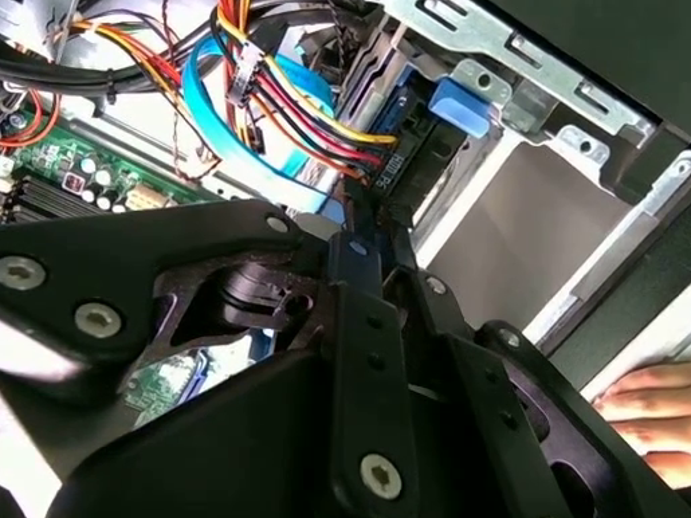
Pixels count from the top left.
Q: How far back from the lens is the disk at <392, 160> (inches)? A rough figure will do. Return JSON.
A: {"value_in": 6}
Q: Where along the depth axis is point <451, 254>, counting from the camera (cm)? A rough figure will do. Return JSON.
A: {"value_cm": 31}
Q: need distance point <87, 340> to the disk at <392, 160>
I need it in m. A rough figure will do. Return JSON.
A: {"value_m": 0.11}
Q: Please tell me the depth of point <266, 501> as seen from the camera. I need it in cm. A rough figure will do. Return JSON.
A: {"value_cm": 6}
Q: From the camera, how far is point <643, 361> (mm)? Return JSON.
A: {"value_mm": 400}
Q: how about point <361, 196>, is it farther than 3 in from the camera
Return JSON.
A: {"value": true}
